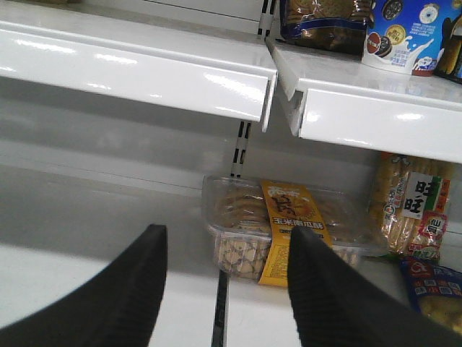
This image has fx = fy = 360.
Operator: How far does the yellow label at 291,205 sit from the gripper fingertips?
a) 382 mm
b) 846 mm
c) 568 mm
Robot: a) 382 mm
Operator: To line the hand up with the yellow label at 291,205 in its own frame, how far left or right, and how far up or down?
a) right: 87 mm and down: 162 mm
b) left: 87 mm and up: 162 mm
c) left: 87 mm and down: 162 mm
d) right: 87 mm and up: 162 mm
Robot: a) right: 87 mm and down: 162 mm
